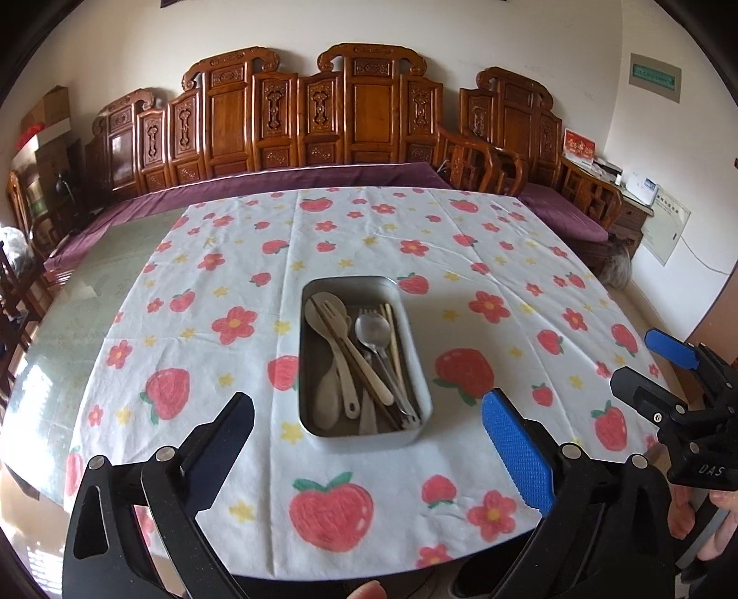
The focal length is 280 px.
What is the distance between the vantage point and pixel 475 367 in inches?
13.40

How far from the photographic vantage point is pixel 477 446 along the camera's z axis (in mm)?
267

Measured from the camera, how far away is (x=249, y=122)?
3.397 ft

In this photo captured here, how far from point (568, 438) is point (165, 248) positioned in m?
0.807

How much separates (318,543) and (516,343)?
35.6cm

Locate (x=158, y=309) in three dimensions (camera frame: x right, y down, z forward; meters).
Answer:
(-0.352, -0.007, 0.381)

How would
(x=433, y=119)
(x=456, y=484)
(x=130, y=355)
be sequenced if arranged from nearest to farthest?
(x=456, y=484)
(x=130, y=355)
(x=433, y=119)

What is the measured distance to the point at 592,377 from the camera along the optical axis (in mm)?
326

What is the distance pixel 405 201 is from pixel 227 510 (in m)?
0.709

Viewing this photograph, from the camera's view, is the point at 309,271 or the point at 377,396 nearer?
the point at 377,396

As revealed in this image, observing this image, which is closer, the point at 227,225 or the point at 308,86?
the point at 227,225

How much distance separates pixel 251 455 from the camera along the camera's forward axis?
0.817ft

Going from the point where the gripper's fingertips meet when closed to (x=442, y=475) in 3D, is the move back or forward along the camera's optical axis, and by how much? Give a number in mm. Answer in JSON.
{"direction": "forward", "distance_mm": 116}

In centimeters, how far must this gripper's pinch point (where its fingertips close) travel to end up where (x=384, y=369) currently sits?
19.6

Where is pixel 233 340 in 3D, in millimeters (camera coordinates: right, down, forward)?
(-182, 36, 350)

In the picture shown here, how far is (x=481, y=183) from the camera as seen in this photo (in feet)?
2.830

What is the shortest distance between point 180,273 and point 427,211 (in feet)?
1.824

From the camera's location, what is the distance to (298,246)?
0.508m

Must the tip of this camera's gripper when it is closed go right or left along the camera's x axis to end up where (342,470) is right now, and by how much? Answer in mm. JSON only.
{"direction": "left", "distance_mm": 26}

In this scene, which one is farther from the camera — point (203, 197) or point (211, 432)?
point (203, 197)

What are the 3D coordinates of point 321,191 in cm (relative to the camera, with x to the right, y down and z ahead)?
(-12.5, -32.0, 69.1)

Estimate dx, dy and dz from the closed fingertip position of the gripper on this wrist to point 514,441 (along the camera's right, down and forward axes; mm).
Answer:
(52, 10, -47)

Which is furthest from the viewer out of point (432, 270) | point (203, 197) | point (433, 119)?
point (433, 119)

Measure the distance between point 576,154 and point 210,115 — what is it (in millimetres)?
2095

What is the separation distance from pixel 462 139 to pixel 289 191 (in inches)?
29.09

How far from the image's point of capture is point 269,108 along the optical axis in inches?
40.14

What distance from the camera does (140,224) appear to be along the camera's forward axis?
0.604 m
